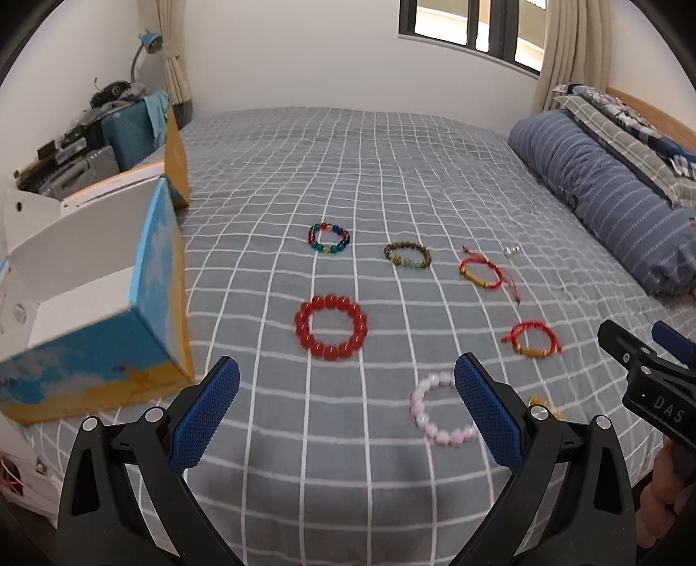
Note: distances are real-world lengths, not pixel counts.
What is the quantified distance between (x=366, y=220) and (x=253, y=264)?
0.193 meters

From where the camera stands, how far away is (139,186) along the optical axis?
0.245 m

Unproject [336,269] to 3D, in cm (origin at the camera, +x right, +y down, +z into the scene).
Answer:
(-1.1, -2.0, 32.2)

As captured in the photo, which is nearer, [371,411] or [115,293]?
[371,411]

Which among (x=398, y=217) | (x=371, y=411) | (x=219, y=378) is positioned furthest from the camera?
(x=398, y=217)

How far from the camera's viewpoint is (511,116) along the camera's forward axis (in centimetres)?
89.6

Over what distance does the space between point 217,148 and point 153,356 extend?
834mm

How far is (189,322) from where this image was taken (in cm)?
25.2

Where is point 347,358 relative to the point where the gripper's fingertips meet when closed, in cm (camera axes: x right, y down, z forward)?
(0.2, 3.2, 11.0)

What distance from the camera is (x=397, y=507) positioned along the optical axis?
142 mm

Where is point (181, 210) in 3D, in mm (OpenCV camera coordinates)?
(-325, -149, 440)

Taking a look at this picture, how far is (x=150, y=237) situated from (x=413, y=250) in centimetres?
31.6

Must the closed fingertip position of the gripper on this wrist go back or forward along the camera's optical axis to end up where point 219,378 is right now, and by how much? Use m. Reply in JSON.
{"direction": "back", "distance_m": 0.040}

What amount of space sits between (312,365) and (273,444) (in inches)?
3.20

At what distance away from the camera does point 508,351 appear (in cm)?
24.5

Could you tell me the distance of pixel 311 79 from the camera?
88.6cm

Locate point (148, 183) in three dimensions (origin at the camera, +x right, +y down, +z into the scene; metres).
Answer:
(-0.247, -0.128, 0.250)

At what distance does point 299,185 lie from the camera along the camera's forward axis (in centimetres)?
51.4

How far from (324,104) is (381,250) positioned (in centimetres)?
97.5

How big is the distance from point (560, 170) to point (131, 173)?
116.4 centimetres

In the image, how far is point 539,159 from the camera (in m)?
0.689

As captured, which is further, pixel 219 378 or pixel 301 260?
pixel 301 260

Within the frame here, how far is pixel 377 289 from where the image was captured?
0.984ft

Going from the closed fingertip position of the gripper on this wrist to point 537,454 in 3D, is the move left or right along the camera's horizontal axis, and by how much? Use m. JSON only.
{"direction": "right", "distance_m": 0.049}

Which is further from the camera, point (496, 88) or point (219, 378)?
point (496, 88)

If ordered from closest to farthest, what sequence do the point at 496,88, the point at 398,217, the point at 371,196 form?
the point at 398,217
the point at 371,196
the point at 496,88

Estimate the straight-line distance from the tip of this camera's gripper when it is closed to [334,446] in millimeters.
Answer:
102
